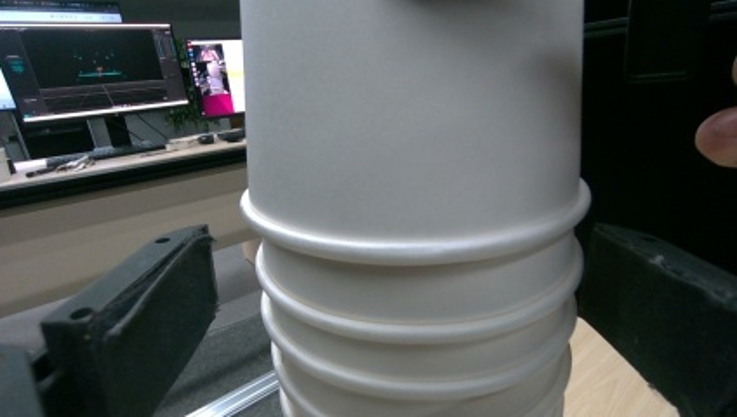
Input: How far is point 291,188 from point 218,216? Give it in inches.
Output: 59.5
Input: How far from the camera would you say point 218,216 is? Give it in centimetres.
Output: 146.2
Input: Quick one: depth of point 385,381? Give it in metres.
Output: 0.064
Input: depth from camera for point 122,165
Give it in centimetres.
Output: 88.4
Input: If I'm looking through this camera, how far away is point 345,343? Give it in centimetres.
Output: 6.6
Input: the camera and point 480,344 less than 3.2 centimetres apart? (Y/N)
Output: N
